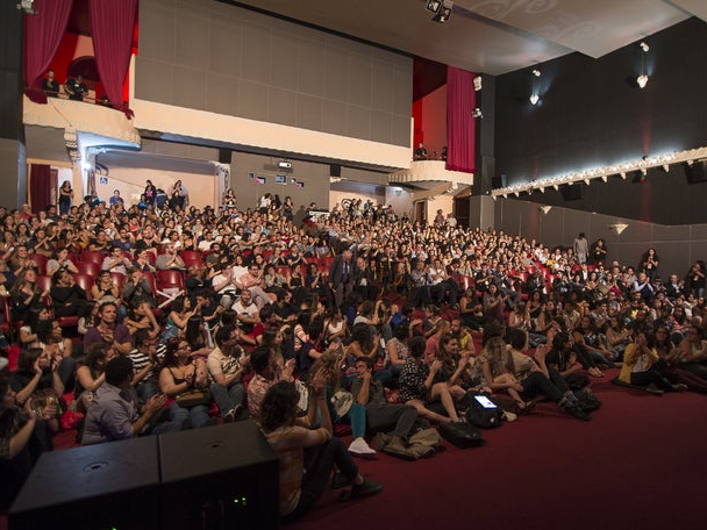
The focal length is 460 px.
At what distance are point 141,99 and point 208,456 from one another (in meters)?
14.3

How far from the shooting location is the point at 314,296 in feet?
23.5

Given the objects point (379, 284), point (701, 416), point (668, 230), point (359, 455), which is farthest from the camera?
point (668, 230)

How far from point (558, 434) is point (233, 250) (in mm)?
6543

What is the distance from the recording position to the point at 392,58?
18.0m

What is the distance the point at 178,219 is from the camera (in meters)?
11.4

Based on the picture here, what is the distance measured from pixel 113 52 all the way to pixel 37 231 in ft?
23.3

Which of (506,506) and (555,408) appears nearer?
(506,506)

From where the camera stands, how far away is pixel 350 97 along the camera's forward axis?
17.1m

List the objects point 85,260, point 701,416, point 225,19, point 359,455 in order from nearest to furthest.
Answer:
point 359,455
point 701,416
point 85,260
point 225,19

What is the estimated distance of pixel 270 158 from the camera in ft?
53.5

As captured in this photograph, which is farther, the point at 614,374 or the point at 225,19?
the point at 225,19

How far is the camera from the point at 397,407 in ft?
12.2

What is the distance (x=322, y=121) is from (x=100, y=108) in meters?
7.11

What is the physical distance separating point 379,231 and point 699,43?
10104 millimetres

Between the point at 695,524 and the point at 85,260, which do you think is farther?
the point at 85,260

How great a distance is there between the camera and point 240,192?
1581cm

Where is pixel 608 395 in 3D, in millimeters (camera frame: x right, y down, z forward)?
(2779, 1423, 4869)

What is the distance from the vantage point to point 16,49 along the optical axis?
11.3 m

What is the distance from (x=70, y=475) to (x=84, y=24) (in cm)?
1635

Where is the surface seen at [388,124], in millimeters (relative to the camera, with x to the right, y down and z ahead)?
(1399, -5396, 17837)

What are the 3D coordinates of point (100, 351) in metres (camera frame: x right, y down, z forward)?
(-1.91, 0.66, 3.67)

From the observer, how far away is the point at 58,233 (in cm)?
856
